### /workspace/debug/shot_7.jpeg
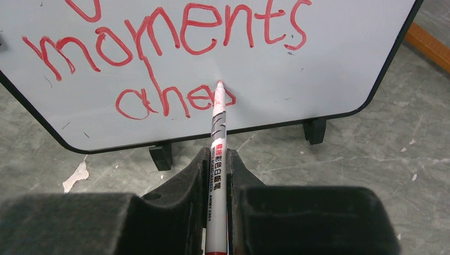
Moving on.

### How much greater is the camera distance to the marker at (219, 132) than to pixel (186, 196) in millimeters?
The gap is 73 millimetres.

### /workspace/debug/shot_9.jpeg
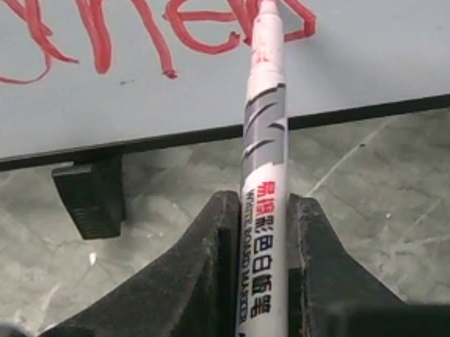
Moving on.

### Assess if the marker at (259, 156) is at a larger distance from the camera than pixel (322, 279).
yes

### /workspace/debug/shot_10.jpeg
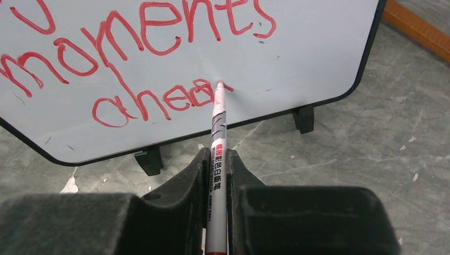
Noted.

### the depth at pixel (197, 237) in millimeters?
Somewhere near 89 millimetres.

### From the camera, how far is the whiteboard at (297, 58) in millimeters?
Roughly 185 millimetres from the viewpoint.

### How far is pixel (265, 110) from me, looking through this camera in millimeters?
Approximately 220 millimetres.

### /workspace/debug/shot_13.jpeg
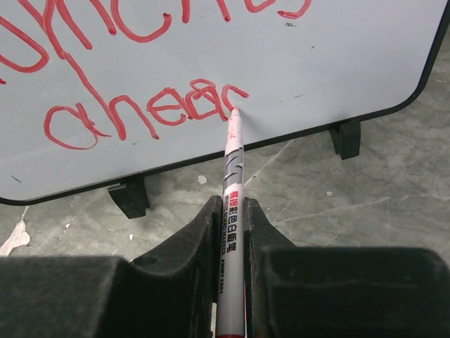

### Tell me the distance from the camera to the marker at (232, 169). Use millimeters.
Roughly 155 millimetres.

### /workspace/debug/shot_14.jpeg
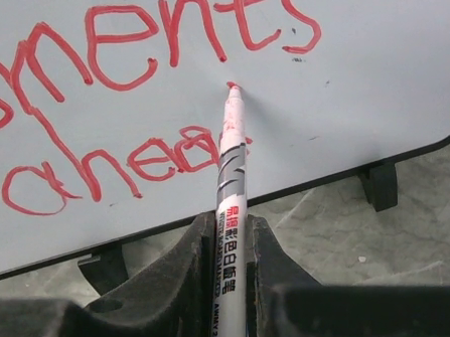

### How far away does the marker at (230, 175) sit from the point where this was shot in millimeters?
155 millimetres.

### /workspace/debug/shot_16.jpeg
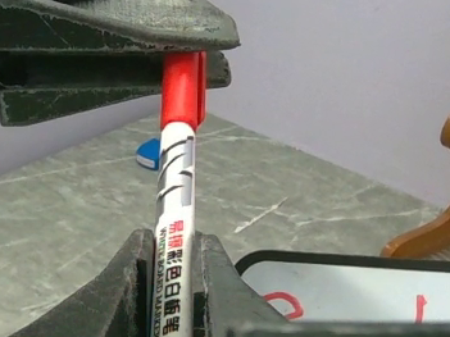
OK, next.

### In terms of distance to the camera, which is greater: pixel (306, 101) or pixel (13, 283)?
Looks like pixel (306, 101).

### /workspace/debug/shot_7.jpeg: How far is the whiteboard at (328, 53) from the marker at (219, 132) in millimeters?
They're about 106 millimetres apart.

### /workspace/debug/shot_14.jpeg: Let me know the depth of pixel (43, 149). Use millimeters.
It's 191 millimetres away.

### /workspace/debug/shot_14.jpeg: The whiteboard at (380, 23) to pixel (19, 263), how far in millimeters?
approx 213 millimetres

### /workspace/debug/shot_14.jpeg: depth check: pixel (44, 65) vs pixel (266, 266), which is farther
Pixel (44, 65), by depth.

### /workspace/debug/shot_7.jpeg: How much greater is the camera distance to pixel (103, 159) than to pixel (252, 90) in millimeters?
Just about 54 millimetres.

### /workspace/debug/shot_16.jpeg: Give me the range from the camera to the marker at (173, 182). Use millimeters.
Around 155 millimetres.

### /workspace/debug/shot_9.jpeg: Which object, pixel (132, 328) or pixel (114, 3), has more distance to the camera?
pixel (114, 3)

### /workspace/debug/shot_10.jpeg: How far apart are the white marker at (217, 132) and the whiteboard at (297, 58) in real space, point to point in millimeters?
approx 93 millimetres

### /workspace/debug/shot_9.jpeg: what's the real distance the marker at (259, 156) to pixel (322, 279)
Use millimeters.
It comes to 55 millimetres.

